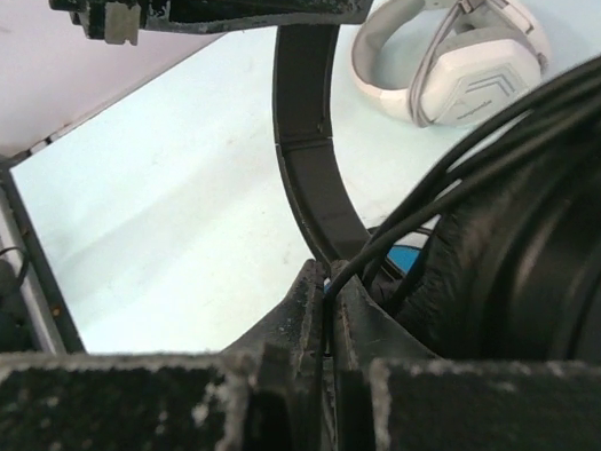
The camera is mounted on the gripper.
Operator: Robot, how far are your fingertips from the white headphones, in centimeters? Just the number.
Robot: 35.7
